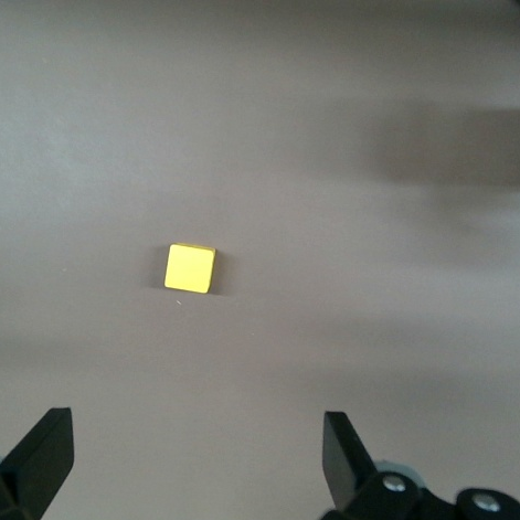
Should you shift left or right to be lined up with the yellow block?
I'm going with left.
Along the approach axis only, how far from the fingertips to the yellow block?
Roughly 32.7 cm.
